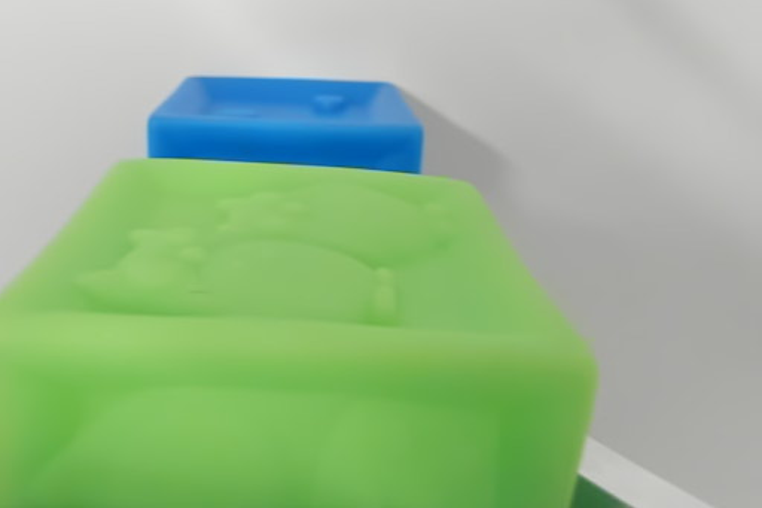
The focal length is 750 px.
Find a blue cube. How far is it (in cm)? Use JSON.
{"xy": [320, 122], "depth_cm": 15.0}
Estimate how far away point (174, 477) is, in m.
0.078
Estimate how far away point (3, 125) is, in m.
0.198
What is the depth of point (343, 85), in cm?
18.9
